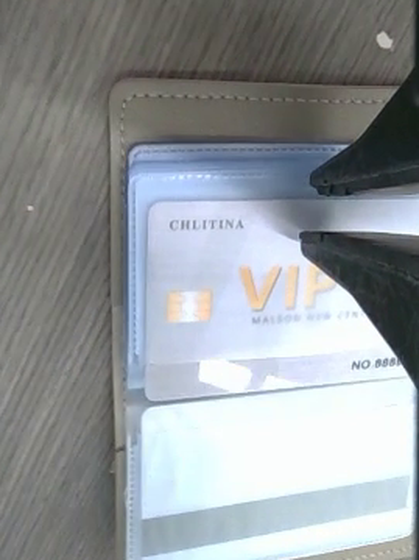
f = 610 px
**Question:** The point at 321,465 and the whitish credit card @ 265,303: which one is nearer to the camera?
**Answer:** the whitish credit card @ 265,303

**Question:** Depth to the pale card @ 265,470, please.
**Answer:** about 183 millimeters

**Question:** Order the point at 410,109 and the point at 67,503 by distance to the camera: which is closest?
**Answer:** the point at 410,109

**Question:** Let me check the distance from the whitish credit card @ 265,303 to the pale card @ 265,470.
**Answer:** about 55 millimeters

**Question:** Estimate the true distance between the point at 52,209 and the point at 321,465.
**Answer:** about 108 millimeters

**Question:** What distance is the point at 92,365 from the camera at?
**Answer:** about 172 millimeters

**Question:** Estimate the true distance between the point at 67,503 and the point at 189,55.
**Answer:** about 136 millimeters

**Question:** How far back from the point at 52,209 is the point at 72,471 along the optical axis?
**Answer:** about 40 millimeters

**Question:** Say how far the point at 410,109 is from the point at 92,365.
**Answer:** about 119 millimeters

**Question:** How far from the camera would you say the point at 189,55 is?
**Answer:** about 136 millimeters

